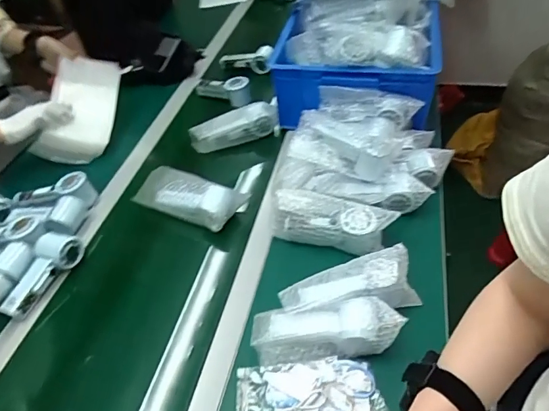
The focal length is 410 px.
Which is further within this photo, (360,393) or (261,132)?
(261,132)

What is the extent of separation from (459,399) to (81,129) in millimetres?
914

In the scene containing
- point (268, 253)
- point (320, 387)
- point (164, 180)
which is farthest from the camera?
point (164, 180)

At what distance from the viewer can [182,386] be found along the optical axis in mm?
583

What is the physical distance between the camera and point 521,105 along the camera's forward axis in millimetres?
1494

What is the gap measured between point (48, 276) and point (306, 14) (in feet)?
2.526

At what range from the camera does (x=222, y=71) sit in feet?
3.920

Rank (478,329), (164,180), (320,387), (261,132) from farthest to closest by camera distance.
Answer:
(261,132)
(164,180)
(320,387)
(478,329)

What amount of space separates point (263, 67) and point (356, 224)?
24.84 inches

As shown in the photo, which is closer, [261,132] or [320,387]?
[320,387]

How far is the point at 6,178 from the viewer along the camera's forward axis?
3.073 ft

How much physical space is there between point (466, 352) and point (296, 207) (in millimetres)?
378

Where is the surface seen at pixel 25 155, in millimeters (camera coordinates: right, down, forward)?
(-541, -110, 913)

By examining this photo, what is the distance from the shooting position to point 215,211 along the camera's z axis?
0.753 m

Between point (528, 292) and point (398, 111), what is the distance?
1.598ft

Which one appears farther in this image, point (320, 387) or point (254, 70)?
point (254, 70)

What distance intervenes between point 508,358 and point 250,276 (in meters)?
0.458

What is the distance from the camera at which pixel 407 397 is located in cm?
41.3

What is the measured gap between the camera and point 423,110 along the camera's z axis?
770 mm

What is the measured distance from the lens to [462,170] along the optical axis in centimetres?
174.2

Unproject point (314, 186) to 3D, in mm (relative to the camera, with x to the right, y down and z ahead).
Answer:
(71, -33, 716)

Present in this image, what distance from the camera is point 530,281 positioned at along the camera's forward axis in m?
0.365

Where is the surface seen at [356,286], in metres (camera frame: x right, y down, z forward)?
(0.119, 0.118, 0.593)
